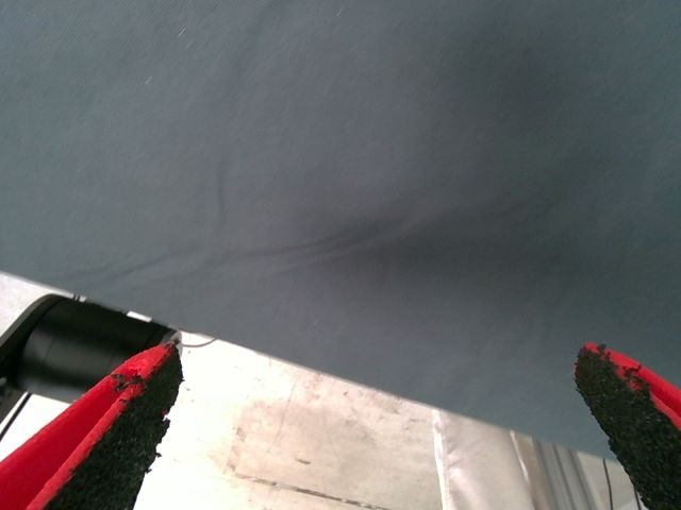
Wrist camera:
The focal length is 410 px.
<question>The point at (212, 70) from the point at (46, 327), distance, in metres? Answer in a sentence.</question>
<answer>It comes to 0.469 m.</answer>
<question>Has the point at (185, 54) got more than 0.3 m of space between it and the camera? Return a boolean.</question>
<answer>false</answer>
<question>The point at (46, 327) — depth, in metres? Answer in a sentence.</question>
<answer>It's roughly 0.476 m from the lens.</answer>
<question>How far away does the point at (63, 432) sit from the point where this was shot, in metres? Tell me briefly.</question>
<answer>About 0.066 m.</answer>
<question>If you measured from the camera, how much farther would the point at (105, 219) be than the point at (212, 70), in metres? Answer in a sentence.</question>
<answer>That's about 0.043 m.</answer>
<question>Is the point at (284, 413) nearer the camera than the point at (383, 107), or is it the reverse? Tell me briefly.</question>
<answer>Going with the point at (383, 107).</answer>
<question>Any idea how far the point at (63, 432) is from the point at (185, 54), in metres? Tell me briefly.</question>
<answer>approx 0.129 m</answer>
